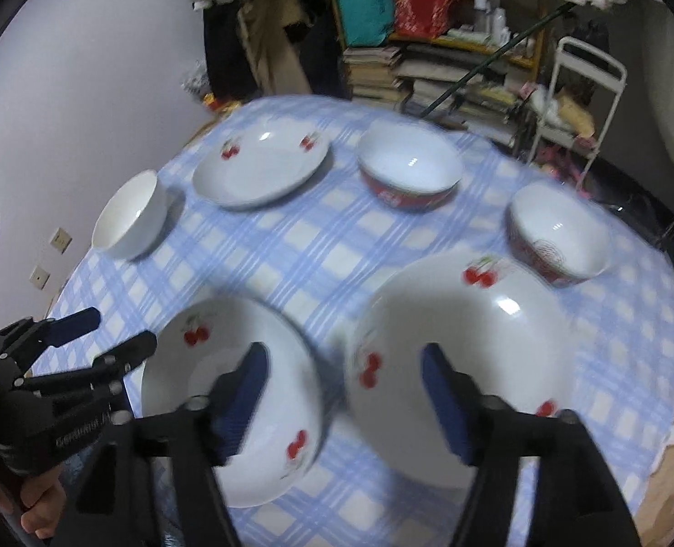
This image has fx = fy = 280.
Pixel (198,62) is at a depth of 85.7 cm.
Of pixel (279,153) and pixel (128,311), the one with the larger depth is pixel (279,153).
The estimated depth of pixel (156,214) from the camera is 29.9 cm.
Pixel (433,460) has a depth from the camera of 16.9 cm.
